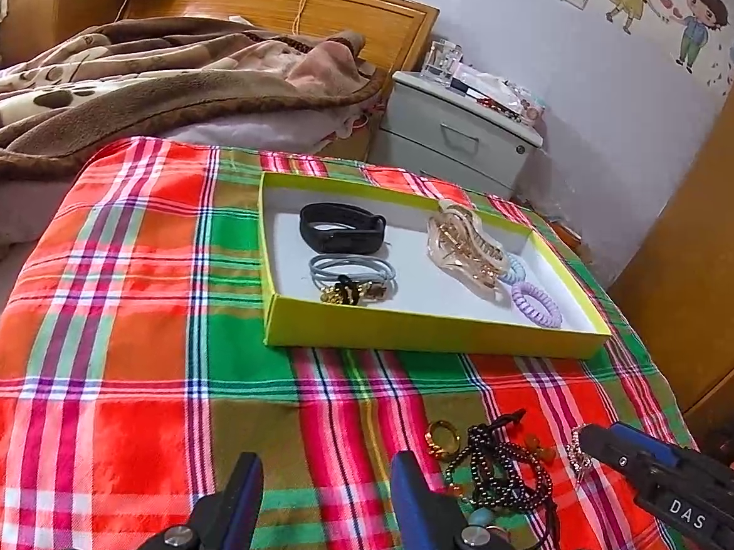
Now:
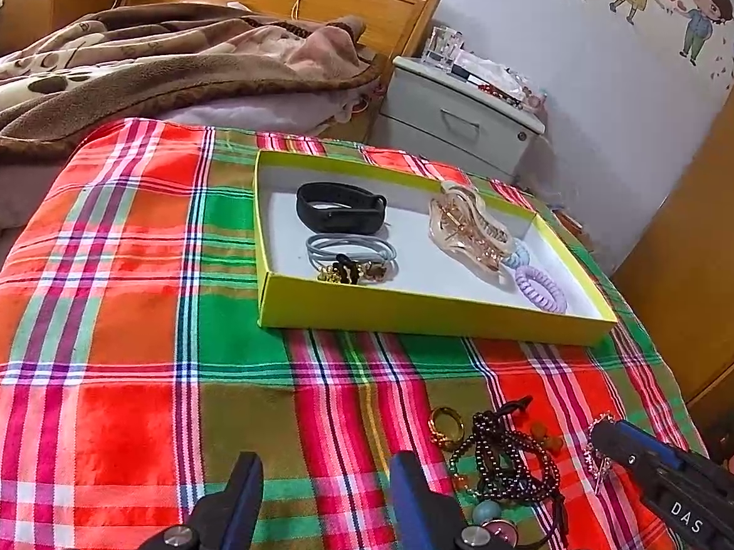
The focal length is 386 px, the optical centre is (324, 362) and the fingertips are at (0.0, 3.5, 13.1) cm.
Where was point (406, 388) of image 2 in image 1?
[404, 403]
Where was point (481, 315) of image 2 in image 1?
[477, 332]
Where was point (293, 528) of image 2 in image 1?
[297, 534]
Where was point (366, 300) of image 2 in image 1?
[367, 320]
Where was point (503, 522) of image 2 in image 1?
[497, 528]
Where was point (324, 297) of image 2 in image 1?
[327, 317]
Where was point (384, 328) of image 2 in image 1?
[384, 346]
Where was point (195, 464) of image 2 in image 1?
[207, 475]
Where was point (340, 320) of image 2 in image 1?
[342, 338]
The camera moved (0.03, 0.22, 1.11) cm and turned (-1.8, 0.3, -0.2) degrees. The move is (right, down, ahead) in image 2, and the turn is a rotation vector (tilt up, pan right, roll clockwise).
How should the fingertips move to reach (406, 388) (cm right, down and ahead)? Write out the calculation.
In image 1: (404, 403)
Lens distortion: small
Corrected for the turn = (404, 403) rotated by (1.8, -0.3, 0.2) degrees = (402, 391)
Disparity in x = 402 - 406 = -4 px, too small to triangulate
Depth by eye ~ 18.7 cm
Right of the camera = (x - centre x) * depth / focal length = (406 - 324) * 18.7 / 386 = 4.0 cm
Down from the camera = (y - centre y) * depth / focal length = (388 - 362) * 18.7 / 386 = 1.3 cm
From the fingertips = (right, down, depth) - fingertips = (4.0, 1.3, 18.7) - (0.0, 3.5, 13.1) = (4.0, -2.2, 5.6) cm
Would the fingertips close on that exact spot? no
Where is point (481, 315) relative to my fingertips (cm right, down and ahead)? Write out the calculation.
In image 1: (477, 332)
Lens distortion: small
Corrected for the turn = (477, 332) rotated by (1.8, -0.3, 0.2) degrees = (475, 320)
Disparity in x = 475 - 481 = -6 px, too small to triangulate
Depth by eye ~ 20.8 cm
Right of the camera ~ 9.0 cm
Down from the camera ~ -2.7 cm
From the fingertips = (right, down, depth) - fingertips = (9.0, -2.7, 20.8) - (0.0, 3.5, 13.1) = (9.0, -6.2, 7.7) cm
Would the fingertips close on that exact spot? no
